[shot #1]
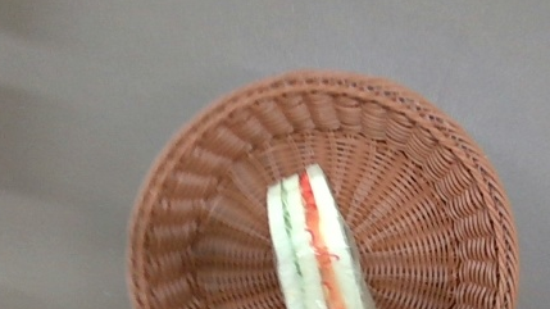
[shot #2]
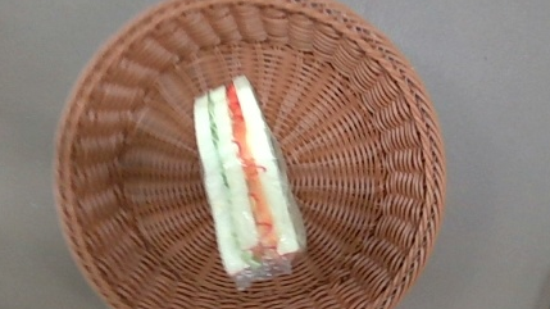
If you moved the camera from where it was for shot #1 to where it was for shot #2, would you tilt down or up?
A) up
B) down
B
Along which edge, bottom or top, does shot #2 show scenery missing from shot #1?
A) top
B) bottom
B
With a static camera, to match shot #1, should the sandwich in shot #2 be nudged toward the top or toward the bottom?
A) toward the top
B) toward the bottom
B
